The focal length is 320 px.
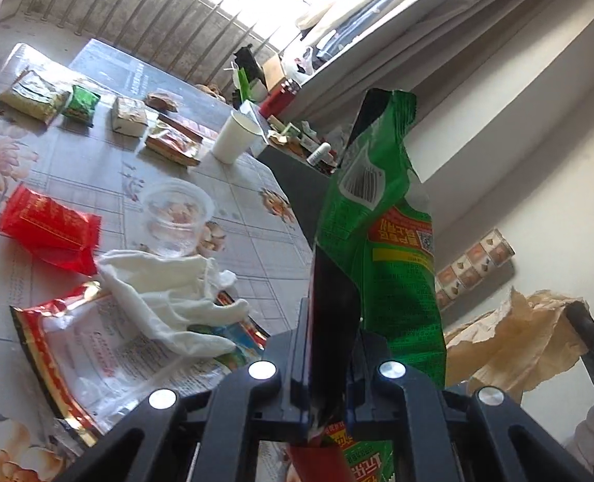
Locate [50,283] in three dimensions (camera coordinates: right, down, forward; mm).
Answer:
(-216, 38, 215)

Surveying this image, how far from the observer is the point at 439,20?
1035mm

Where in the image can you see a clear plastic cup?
(175, 216)

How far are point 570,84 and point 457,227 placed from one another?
1.15 m

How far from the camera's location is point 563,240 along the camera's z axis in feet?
4.25

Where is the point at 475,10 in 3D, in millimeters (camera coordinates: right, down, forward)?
(782, -1042, 986)

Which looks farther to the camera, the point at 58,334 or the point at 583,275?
the point at 583,275

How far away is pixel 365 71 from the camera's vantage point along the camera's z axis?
124.3cm

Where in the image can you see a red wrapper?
(51,227)

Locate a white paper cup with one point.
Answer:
(235, 136)

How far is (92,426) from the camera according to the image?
0.17 m

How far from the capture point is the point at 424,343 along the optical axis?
0.12 metres

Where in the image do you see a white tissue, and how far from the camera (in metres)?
[165,294], 0.283 metres

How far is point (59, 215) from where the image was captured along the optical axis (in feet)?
0.76

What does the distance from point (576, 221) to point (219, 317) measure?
186.9cm

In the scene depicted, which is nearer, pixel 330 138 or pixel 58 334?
pixel 58 334

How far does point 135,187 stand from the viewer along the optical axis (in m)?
0.37

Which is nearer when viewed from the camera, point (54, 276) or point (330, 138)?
point (54, 276)

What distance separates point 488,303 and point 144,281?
1.79 m

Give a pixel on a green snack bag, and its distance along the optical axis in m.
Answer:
[388, 237], 0.119 m

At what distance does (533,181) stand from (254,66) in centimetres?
171.2

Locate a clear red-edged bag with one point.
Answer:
(113, 366)

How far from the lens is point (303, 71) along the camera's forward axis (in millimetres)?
1533
